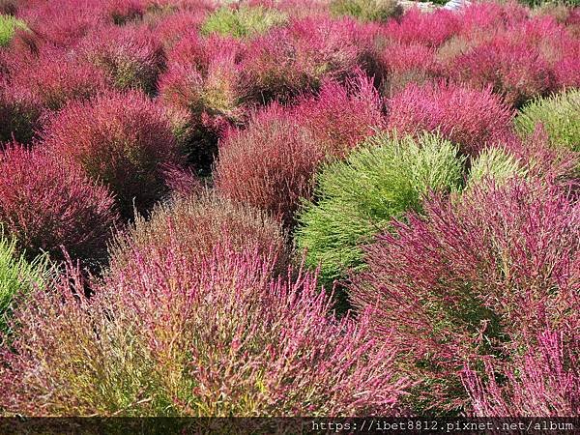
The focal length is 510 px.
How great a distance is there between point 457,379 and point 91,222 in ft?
8.44

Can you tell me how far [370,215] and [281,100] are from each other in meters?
3.22

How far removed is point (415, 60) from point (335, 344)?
5.70m

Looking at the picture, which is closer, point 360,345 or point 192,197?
point 360,345

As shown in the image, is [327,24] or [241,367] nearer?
[241,367]

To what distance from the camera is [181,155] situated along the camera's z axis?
17.4 ft

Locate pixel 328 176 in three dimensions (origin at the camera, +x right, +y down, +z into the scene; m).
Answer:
(0.29, -0.31, 3.89)

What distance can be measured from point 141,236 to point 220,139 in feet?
9.08

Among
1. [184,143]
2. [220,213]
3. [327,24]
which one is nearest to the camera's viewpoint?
[220,213]

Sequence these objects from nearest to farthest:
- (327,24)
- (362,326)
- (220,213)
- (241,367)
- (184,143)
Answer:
(241,367), (362,326), (220,213), (184,143), (327,24)

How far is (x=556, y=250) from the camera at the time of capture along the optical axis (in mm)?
2432

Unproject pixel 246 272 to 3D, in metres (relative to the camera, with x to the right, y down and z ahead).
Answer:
(-0.19, 0.24, 2.24)

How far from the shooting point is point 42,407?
1.55 meters

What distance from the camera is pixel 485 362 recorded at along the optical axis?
219cm

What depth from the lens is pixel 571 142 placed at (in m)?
4.70

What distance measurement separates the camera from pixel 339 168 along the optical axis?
12.9ft

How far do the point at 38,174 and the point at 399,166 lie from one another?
7.98 feet

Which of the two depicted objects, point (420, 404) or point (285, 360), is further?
point (420, 404)

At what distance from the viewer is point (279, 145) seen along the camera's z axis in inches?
158

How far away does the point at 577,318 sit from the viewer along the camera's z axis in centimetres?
214

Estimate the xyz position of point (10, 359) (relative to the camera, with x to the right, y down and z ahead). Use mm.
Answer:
(-925, 468, 1697)

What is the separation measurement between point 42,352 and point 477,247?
191 centimetres

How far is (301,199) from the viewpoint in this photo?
381cm
